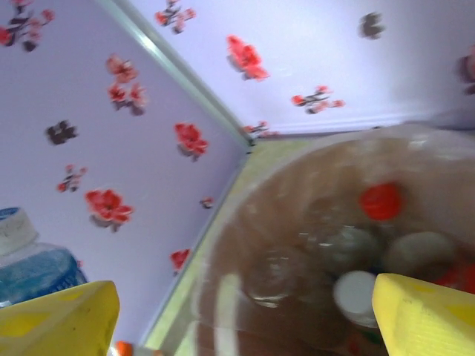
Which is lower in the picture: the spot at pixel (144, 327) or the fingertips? The spot at pixel (144, 327) is lower in the picture.
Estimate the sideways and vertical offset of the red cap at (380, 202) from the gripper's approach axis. You'd move 115 millimetres right and 46 millimetres down.
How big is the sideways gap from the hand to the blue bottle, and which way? Maybe 138 millimetres left.
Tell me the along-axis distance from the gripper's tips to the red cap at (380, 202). Still 140 millimetres.
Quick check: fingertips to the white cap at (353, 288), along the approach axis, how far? Roughly 112 millimetres ahead of the tips.
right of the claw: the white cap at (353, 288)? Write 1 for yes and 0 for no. 1
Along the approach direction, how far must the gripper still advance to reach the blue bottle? Still 80 millimetres.
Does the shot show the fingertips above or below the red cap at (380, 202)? The fingertips appear below the red cap at (380, 202) in the shot.
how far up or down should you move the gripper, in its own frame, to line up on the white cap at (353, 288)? It's 115 millimetres down.
